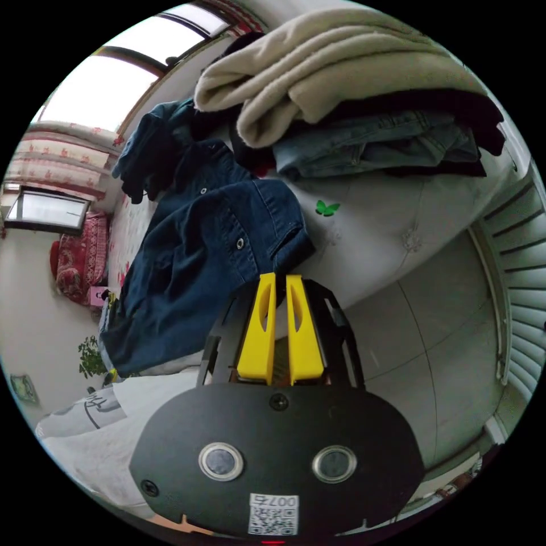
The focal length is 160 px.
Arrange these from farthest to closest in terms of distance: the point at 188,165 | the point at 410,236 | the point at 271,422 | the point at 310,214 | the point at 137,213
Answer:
1. the point at 137,213
2. the point at 188,165
3. the point at 310,214
4. the point at 410,236
5. the point at 271,422

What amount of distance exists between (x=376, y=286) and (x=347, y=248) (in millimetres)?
72

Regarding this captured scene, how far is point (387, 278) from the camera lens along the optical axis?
0.202 meters

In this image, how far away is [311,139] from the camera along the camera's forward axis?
0.169 m

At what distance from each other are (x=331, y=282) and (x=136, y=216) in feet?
3.616

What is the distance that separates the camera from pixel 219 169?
13.42 inches

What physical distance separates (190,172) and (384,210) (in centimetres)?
48.3

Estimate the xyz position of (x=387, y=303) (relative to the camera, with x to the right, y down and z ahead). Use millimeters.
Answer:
(747, 164, 901)

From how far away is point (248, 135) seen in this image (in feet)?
0.533

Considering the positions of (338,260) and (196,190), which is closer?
(338,260)

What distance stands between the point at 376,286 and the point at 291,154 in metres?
0.239

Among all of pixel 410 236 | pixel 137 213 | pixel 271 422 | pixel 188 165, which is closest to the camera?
pixel 271 422

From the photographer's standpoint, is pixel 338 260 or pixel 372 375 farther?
pixel 372 375

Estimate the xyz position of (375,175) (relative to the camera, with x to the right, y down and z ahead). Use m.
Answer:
(0.166, -0.170, 0.201)

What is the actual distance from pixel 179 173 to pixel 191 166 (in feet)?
0.153

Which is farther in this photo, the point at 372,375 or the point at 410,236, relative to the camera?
the point at 372,375

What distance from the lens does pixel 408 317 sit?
824mm

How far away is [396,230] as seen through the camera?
0.624ft

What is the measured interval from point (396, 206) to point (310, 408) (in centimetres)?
27.4

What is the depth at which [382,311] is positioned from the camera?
35.87 inches

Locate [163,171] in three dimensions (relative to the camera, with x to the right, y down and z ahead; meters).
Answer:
(-0.421, -0.404, 0.436)

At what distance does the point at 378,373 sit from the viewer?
867 mm

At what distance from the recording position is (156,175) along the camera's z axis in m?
0.435
